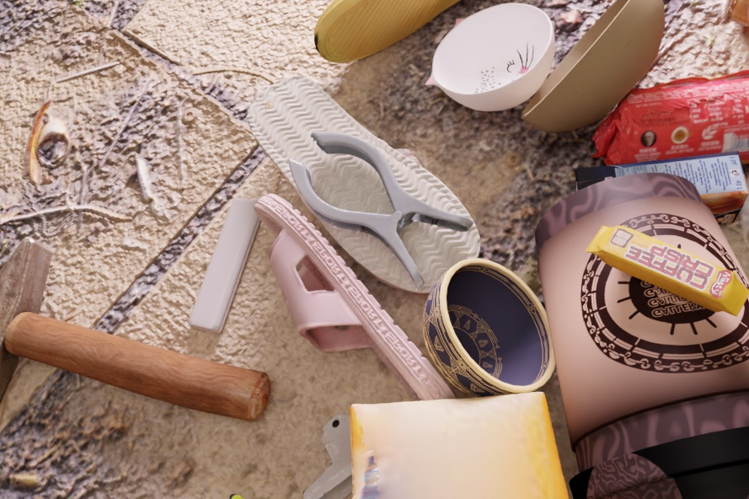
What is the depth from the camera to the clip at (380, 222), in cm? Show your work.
Edge pixels: (324, 131), (459, 231)
Physical size across the view ~ 14.3 cm
Size in the image = sqrt((459 - 324)**2 + (231 - 131)**2) = 168 px
Focal length ~ 770 px
Distance from the camera = focal length * physical size / size in the image = 770 * 14.3 / 168 = 65.5 cm
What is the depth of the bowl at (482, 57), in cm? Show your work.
Edge pixels: (433, 56), (554, 55)
Physical size across the view ~ 11.2 cm
Size in the image = sqrt((554 - 433)**2 + (56 - 55)**2) = 121 px
Distance from the camera = focal length * physical size / size in the image = 770 * 11.2 / 121 = 71.3 cm
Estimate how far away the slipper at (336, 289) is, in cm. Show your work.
Edge pixels: (257, 199), (426, 399)
Physical size across the view ~ 21.7 cm
Size in the image = sqrt((426 - 257)**2 + (399 - 199)**2) = 262 px
Distance from the camera = focal length * physical size / size in the image = 770 * 21.7 / 262 = 63.8 cm
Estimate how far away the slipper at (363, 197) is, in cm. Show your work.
Edge pixels: (263, 91), (451, 266)
Physical size across the view ~ 23.6 cm
Size in the image = sqrt((451 - 263)**2 + (266 - 91)**2) = 257 px
Distance from the camera = focal length * physical size / size in the image = 770 * 23.6 / 257 = 70.7 cm
